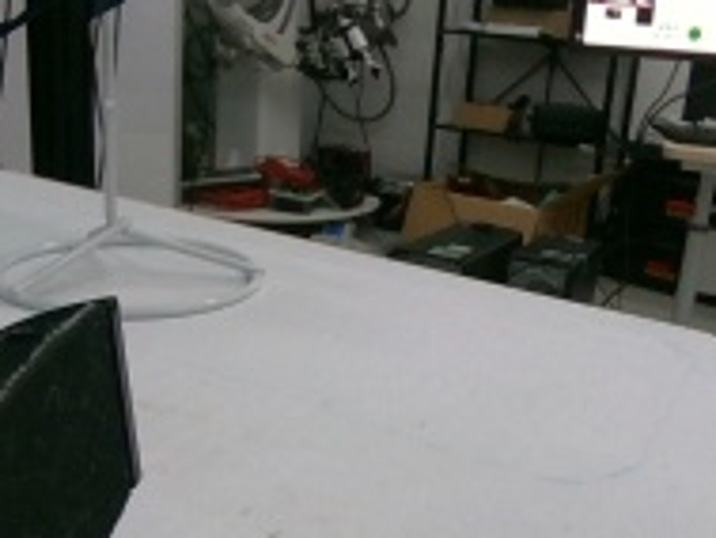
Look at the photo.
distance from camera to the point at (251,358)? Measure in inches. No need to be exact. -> 14 in
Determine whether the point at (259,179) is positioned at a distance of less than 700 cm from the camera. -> Yep
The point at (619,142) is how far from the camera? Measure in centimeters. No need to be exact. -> 308 cm
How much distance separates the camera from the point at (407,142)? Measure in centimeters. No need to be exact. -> 358 cm
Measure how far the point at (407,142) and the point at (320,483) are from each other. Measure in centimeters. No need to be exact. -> 338 cm
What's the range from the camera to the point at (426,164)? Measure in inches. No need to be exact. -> 136 in
